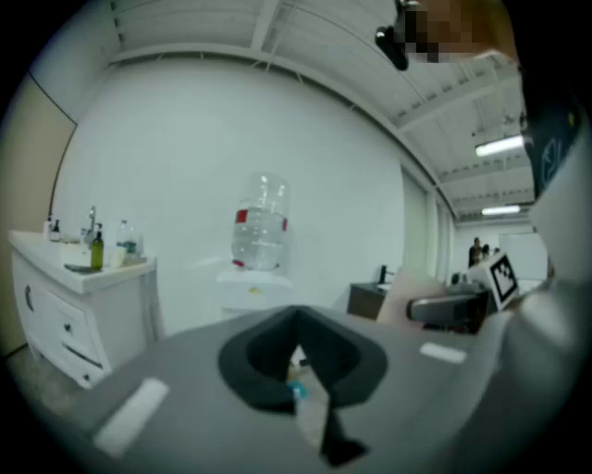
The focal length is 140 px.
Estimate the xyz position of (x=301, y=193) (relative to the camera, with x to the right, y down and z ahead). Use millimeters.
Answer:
(25, -318, 982)

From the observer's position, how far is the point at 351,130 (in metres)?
1.285

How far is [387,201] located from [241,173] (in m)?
1.563

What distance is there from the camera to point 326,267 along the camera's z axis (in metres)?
1.050

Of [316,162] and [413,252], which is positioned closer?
[316,162]

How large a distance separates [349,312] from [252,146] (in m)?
1.530

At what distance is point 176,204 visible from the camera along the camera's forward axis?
25.32 inches

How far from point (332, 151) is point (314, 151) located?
7.95 inches

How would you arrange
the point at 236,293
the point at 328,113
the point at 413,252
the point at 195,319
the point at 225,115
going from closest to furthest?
the point at 236,293
the point at 195,319
the point at 225,115
the point at 328,113
the point at 413,252

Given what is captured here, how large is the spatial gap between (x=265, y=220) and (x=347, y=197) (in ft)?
2.901

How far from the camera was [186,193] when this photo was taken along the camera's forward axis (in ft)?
2.195

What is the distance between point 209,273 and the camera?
0.713 metres

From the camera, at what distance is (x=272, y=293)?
1.669ft

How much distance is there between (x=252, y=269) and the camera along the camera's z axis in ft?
1.869

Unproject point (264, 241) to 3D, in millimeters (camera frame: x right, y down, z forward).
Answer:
(-137, 17, 561)

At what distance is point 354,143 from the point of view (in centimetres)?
128.4

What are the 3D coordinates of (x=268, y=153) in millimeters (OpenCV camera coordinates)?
(-203, -592, 889)

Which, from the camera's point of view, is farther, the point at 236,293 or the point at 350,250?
the point at 350,250

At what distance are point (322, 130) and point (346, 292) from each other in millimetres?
1480

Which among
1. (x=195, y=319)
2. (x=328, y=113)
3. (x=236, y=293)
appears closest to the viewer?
(x=236, y=293)

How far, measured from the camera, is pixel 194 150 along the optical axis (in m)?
0.681

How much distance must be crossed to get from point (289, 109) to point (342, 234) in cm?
119.4

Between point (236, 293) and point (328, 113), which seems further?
point (328, 113)
